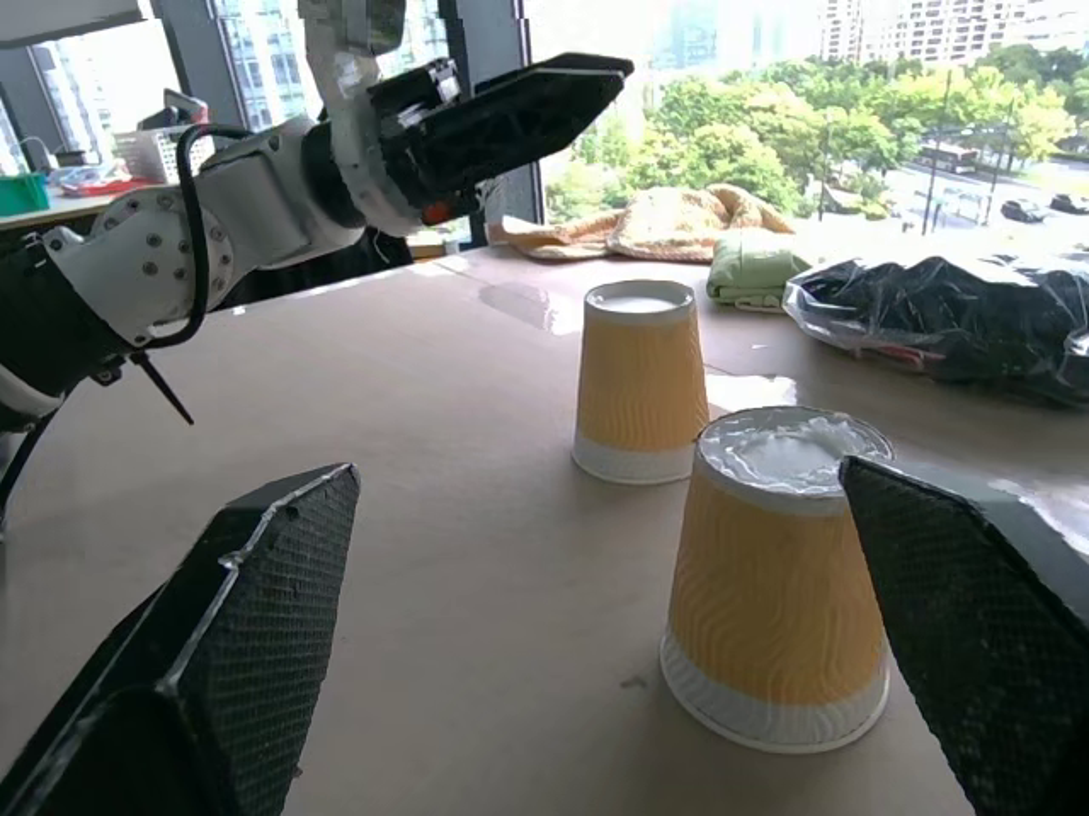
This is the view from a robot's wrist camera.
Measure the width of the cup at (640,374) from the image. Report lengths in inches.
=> 2.4in
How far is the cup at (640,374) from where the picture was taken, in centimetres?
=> 31.6cm
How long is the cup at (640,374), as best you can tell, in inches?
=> 3.9in
